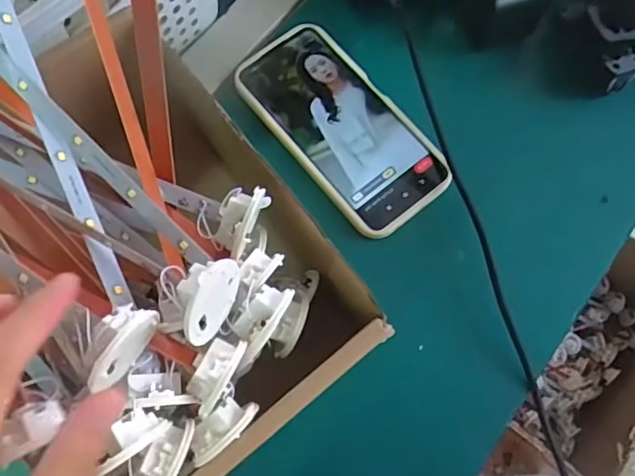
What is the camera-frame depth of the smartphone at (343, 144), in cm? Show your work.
Opposite edges: (266, 44), (415, 215)
Actual span across the line of sight ≈ 16.3 cm
Span in pixels = √((415 − 266)² + (215 − 44)²) = 227 px
Focal length ≈ 550 px
Depth = focal length × actual span / span in pixels = 550 × 16.3 / 227 = 39.5 cm
